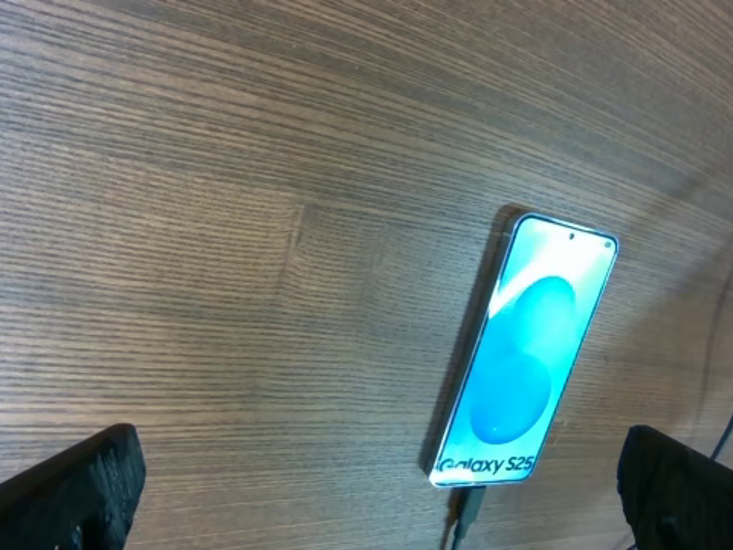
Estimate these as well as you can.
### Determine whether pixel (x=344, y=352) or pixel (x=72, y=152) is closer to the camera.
pixel (x=72, y=152)

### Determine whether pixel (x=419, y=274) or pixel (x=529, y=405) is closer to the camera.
pixel (x=419, y=274)

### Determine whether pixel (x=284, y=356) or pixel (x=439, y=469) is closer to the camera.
pixel (x=284, y=356)

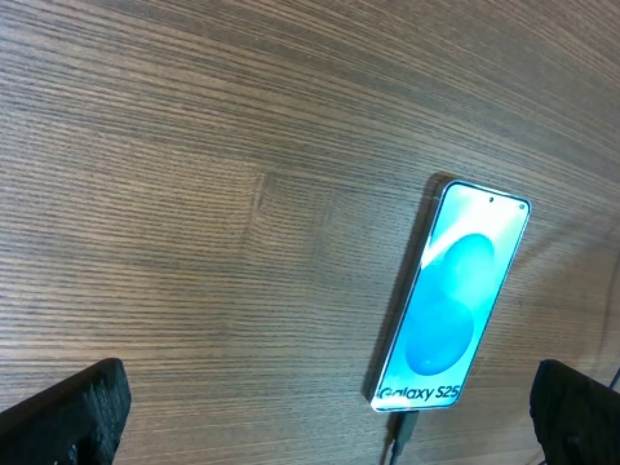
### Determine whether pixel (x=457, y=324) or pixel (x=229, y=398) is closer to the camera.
pixel (x=229, y=398)

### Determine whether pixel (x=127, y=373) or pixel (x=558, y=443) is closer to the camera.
pixel (x=558, y=443)

